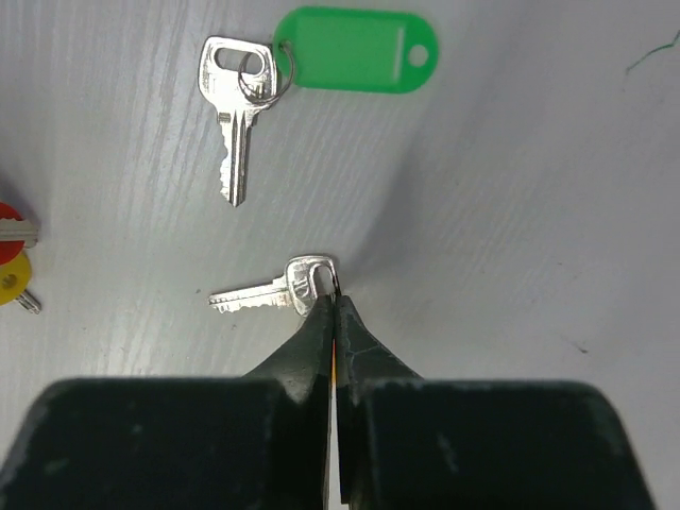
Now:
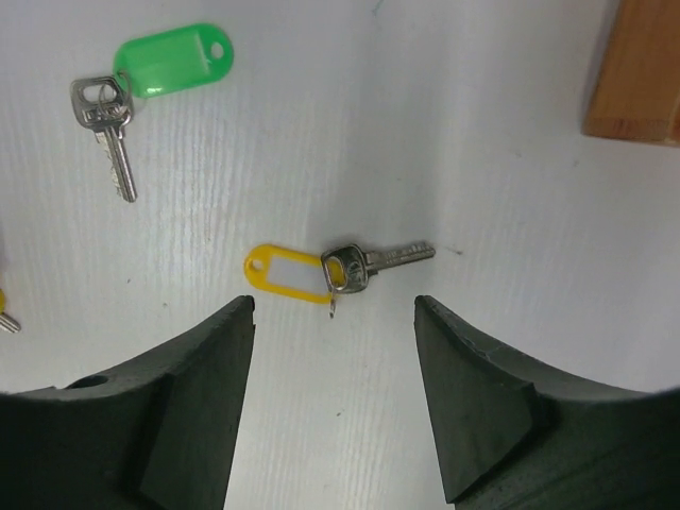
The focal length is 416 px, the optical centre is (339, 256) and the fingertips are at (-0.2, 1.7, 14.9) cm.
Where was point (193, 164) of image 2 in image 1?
[329, 184]
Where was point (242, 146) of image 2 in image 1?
[400, 180]
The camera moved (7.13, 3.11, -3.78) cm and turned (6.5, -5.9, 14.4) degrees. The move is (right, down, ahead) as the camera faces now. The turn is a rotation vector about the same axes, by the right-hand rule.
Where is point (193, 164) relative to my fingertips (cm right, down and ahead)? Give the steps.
Same point in image 1: (329, 184)
Lens distortion: small
With the camera's turn undone = (329, 184) rotated by (-6.5, 5.9, -14.4) degrees = (360, 231)
Disparity in x = 360 - 193 = 167 px
Pixels from centre = 360 - 339 = 21 px
Depth = (focal length * move right - pixels from centre * move ahead) / disparity = (416 * 7.13 - 21 * (-3.78)) / 167 = (2966.08 - (-79.38)) / 167 = 3045.46 / 167 = 18.2 cm
Right of the camera = (x - centre x) * depth / focal length = (193 - 339) * 18.2 / 416 = -6.4 cm
Down from the camera = (y - centre y) * depth / focal length = (164 - 256) * 18.2 / 416 = -4.0 cm
Offset = (right, down, depth) - fingertips = (-6.4, -4.0, 18.2) - (-0.2, 1.7, 14.9) = (-6.2, -5.7, 3.3) cm
Would the fingertips close on that exact spot? no
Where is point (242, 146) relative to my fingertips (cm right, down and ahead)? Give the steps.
Same point in image 1: (400, 180)
Lens distortion: small
With the camera's turn undone = (400, 180) rotated by (-6.5, 5.9, -14.4) degrees = (428, 208)
Disparity in x = 428 - 242 = 186 px
Pixels from centre = 428 - 339 = 89 px
Depth = (focal length * move right - pixels from centre * move ahead) / disparity = (416 * 7.13 - 89 * (-3.78)) / 186 = (2966.08 - (-336.42)) / 186 = 3302.5 / 186 = 17.8 cm
Right of the camera = (x - centre x) * depth / focal length = (242 - 339) * 17.8 / 416 = -4.2 cm
Down from the camera = (y - centre y) * depth / focal length = (146 - 256) * 17.8 / 416 = -4.7 cm
Offset = (right, down, depth) - fingertips = (-4.2, -4.7, 17.8) - (-0.2, 1.7, 14.9) = (-4.0, -6.4, 2.9) cm
Would the fingertips close on that exact spot? no
